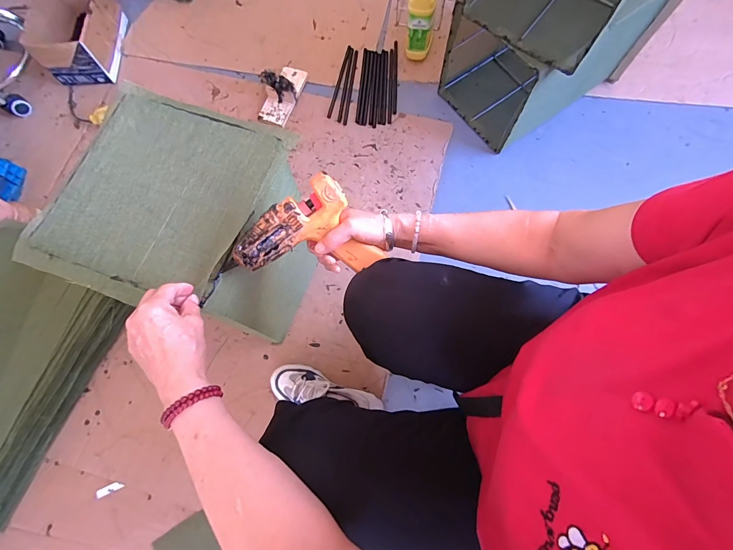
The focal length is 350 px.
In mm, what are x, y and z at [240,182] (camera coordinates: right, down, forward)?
(-176, -129, 491)

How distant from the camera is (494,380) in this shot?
1.426ft

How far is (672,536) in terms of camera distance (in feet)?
0.536

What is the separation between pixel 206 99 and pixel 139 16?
40.7 cm

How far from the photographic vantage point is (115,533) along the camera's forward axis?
0.745 m

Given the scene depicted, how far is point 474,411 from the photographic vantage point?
0.445 m

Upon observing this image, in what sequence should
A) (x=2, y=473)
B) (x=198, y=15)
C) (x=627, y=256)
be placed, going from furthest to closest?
1. (x=198, y=15)
2. (x=2, y=473)
3. (x=627, y=256)

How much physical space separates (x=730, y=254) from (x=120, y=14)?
1560 millimetres

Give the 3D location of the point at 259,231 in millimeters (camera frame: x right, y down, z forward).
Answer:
(-133, -54, 434)

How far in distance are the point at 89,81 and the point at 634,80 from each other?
1.582 m

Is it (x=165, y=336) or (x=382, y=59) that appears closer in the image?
(x=165, y=336)

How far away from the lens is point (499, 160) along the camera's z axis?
96.0cm

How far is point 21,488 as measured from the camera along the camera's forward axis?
75.0 centimetres

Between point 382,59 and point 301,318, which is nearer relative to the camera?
point 301,318

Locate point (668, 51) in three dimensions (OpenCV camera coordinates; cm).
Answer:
(85.7, -63.3, 100.2)

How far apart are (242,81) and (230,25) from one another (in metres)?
0.219

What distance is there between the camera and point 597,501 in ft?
0.655

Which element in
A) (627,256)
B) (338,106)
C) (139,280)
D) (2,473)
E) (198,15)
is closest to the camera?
(627,256)

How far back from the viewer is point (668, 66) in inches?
39.23

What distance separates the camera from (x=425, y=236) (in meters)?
0.464

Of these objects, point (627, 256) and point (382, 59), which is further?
point (382, 59)

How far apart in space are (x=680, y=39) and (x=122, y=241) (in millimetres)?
1487

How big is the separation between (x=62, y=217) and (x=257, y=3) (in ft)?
3.367
